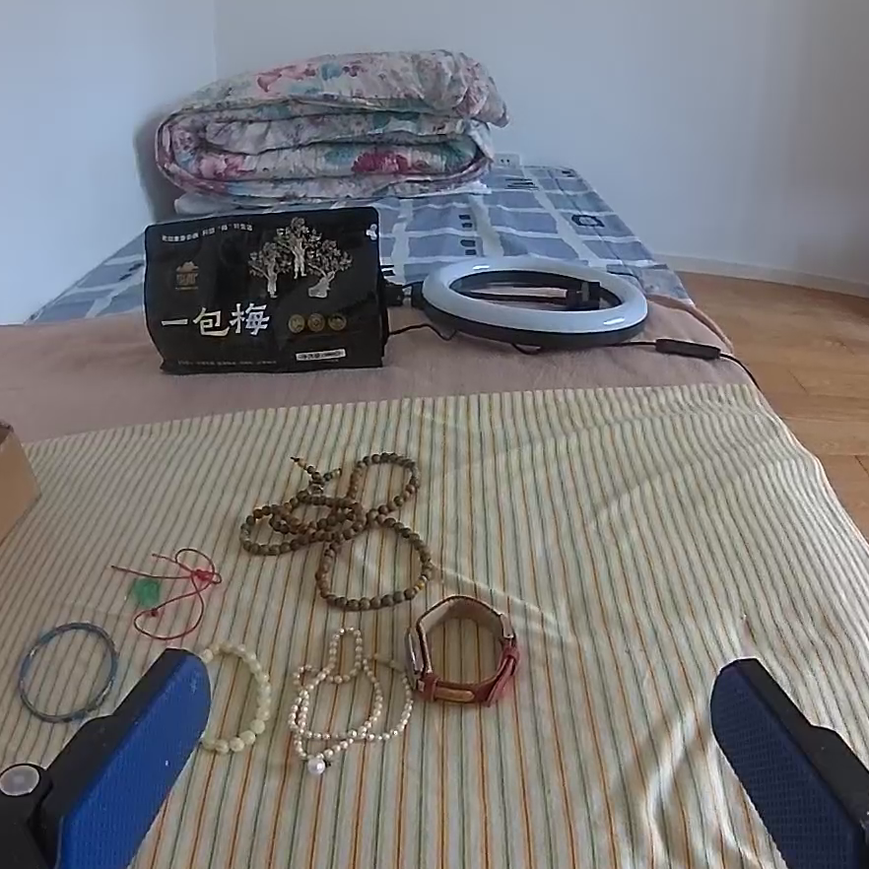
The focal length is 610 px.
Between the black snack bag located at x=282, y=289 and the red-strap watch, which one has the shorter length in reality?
The red-strap watch
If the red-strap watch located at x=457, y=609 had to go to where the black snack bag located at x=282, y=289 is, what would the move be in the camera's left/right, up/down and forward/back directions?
Left by 6.3 in, up by 9.7 in, forward by 7.8 in
